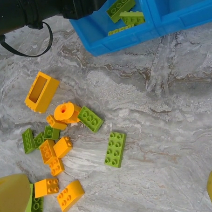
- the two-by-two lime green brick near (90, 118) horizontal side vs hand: Left.
